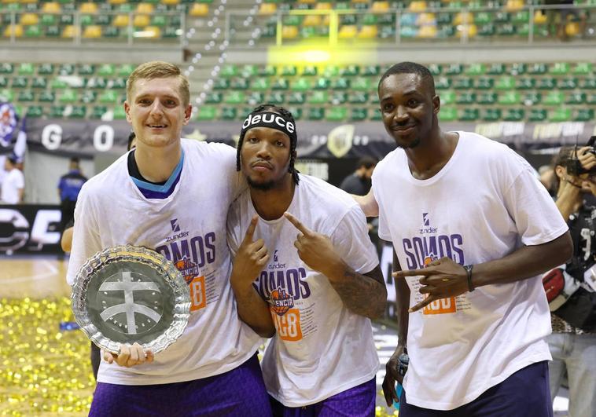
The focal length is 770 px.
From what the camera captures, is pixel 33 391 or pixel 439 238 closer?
pixel 439 238

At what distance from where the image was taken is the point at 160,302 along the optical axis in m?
2.72

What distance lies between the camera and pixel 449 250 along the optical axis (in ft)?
8.50

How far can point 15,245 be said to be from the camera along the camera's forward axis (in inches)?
461

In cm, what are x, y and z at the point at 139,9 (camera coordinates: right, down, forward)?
(-415, -521, 2012)

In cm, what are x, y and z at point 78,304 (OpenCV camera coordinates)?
(-77, 34, 270)

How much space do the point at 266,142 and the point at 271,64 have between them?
15.4m

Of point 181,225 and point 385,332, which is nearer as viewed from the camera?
point 181,225

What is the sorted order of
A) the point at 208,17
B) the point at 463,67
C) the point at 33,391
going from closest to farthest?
the point at 33,391 → the point at 463,67 → the point at 208,17

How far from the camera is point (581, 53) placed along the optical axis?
1627 cm

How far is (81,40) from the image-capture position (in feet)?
62.5

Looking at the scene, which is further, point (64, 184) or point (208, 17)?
point (208, 17)

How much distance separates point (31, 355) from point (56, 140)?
26.9ft

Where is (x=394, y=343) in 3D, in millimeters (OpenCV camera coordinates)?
(866, 1216, 6902)

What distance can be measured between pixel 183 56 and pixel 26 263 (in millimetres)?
8663

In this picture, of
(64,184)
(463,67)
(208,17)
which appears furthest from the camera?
(208,17)

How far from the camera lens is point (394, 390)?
9.96 feet

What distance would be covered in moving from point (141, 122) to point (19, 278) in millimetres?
8466

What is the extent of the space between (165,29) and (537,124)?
9542mm

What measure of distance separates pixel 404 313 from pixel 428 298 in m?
0.53

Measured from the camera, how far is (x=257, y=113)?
2.88 meters

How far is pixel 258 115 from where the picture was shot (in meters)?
2.85

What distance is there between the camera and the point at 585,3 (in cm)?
1723
